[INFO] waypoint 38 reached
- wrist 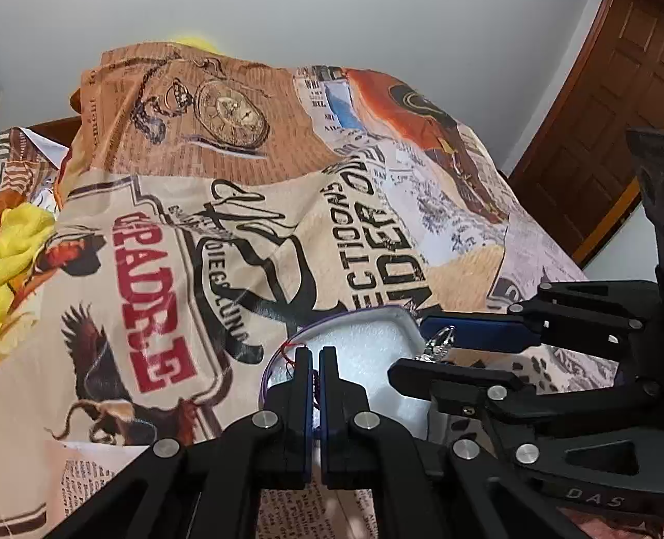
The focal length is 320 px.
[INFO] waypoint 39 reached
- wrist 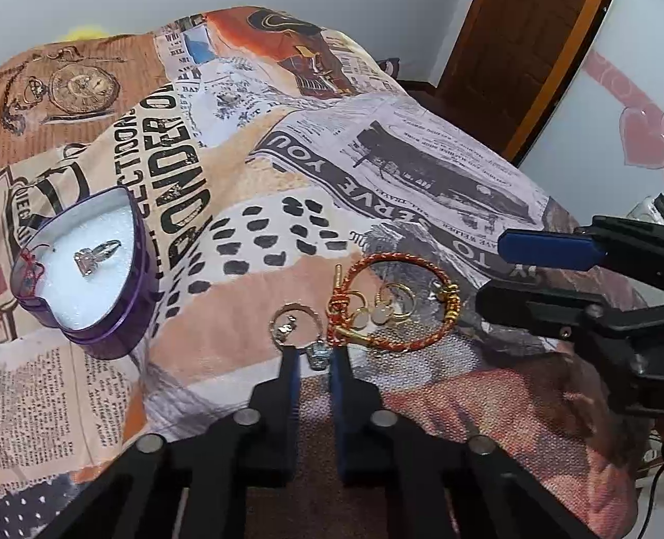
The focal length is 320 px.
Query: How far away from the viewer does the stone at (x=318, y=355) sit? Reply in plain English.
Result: Looks like 0.124 m.
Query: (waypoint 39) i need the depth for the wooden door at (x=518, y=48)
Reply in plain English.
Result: Its depth is about 1.231 m.
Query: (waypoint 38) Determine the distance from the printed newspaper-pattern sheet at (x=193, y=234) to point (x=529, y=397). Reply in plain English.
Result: I get 0.223 m.
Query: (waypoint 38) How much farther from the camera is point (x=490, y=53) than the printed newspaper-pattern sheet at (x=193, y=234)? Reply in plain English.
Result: That's about 1.045 m.
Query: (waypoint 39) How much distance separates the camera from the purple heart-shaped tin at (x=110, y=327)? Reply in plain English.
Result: Roughly 0.124 m.
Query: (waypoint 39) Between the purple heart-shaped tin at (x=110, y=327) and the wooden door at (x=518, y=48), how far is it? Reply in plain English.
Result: Somewhere around 2.061 m.
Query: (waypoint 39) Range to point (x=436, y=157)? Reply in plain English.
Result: Around 0.280 m.
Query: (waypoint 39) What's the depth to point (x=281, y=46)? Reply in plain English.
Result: That's 0.498 m.
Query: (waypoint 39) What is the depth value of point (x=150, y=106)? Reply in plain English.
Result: Approximately 0.259 m.
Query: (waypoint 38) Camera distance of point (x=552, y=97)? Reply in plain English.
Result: Somewhere near 1.493 m.
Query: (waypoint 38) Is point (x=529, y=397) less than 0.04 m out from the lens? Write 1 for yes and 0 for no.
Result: 0
